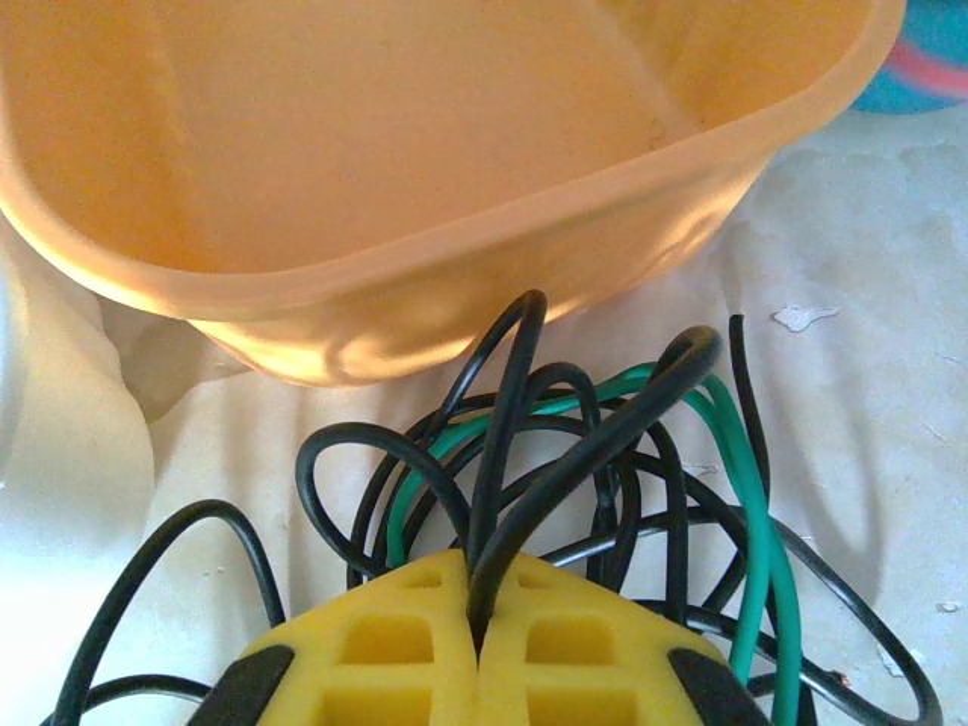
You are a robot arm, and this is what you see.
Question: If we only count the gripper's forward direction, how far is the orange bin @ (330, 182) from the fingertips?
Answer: 0.103 m ahead.

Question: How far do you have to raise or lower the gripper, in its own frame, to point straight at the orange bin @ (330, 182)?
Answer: You'd move 0.046 m up.

